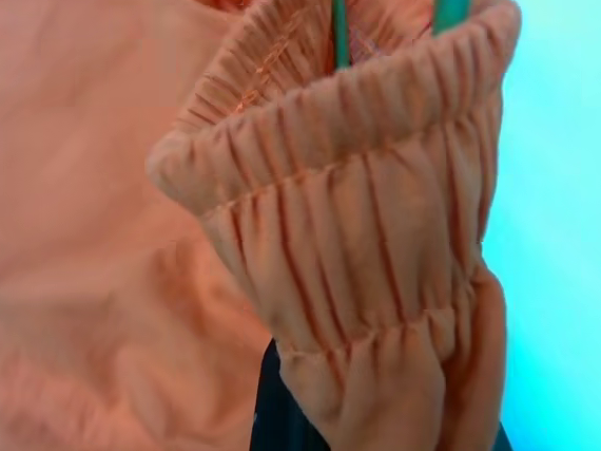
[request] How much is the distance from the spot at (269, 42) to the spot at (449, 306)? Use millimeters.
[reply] 56 millimeters
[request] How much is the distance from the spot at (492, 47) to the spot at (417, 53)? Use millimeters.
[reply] 12 millimeters
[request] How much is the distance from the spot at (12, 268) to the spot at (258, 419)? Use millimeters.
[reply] 122 millimeters
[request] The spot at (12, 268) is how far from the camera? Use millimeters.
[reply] 142 millimeters
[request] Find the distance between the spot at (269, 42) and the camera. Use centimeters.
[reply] 7.7 centimeters
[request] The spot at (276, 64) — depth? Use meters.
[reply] 0.078 meters
